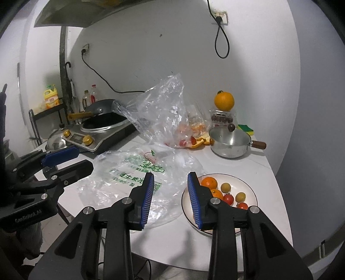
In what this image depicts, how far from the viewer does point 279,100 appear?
0.533 meters

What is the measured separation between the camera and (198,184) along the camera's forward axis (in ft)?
0.331

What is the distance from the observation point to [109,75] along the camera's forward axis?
793mm

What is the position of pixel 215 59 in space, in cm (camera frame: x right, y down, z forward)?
(23.7, -42.8, 57.1)

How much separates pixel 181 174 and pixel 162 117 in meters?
0.246

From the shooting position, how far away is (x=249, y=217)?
5.8cm

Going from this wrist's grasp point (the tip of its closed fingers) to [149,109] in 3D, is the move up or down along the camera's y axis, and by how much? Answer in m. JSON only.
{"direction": "up", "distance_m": 0.151}

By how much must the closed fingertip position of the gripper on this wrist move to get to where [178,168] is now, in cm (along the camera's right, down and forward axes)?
(2.1, 3.9, 22.6)

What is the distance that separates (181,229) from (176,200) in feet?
0.238

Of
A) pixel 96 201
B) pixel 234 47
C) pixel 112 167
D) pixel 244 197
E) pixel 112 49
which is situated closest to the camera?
pixel 244 197

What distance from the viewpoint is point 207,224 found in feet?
0.213

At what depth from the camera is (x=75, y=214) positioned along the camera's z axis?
0.237 m

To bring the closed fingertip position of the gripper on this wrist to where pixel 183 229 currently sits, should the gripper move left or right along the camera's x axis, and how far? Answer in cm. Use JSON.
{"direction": "right", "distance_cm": 2.6}

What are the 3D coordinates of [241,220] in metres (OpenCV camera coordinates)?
(0.043, 0.048, 0.061)

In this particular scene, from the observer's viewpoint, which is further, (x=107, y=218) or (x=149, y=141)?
(x=149, y=141)

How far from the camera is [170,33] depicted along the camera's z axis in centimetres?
56.9

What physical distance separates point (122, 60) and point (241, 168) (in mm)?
893

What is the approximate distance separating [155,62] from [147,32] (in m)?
0.219

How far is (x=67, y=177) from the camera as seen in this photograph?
10.2 cm

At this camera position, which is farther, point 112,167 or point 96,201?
point 112,167

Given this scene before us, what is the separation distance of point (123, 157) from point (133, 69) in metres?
0.589

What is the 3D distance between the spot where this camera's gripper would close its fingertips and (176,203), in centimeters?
18.7

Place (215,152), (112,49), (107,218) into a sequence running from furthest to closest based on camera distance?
(112,49)
(215,152)
(107,218)

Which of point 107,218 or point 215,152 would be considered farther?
point 215,152

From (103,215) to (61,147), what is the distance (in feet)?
2.490

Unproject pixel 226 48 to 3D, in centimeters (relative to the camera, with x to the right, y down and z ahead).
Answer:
(29.6, -48.2, 52.3)

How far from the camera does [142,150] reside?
1.475 ft
